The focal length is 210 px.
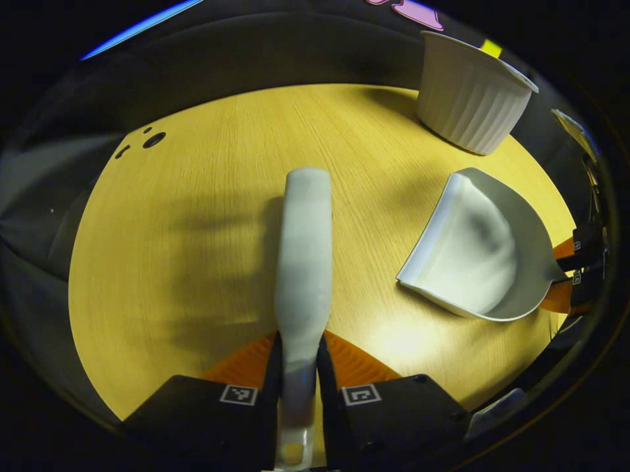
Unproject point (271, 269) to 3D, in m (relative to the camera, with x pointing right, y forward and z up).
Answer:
(-0.038, 0.179, -0.033)

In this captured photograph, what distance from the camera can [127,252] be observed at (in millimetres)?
176

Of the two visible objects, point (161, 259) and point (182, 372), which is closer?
point (182, 372)

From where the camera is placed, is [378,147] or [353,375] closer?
[353,375]

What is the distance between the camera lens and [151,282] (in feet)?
0.539

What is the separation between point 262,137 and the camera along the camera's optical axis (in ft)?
0.850

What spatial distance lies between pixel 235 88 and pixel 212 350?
48.8 cm

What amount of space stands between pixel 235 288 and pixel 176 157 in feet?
0.811

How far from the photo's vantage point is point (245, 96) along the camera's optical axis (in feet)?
1.073

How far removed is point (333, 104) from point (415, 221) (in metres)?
0.279

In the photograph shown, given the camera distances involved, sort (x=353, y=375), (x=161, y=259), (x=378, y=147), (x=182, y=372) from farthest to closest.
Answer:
(x=378, y=147) → (x=161, y=259) → (x=182, y=372) → (x=353, y=375)

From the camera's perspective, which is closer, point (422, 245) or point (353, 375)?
point (353, 375)

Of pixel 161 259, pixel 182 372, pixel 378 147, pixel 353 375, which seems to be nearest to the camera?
pixel 353 375

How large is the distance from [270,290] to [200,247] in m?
0.087

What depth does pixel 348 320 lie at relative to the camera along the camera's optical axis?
16.1 centimetres

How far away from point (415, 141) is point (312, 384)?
35.5 cm

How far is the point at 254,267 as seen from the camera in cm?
17.8

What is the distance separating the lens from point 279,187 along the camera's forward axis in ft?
0.715

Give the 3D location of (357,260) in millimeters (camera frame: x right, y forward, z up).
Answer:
(39, 185, -25)

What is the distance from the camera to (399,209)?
0.693 ft

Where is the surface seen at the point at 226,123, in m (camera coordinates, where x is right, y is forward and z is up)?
(-0.142, 0.281, 0.216)

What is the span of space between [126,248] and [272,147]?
0.239m

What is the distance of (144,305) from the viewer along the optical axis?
0.152 m
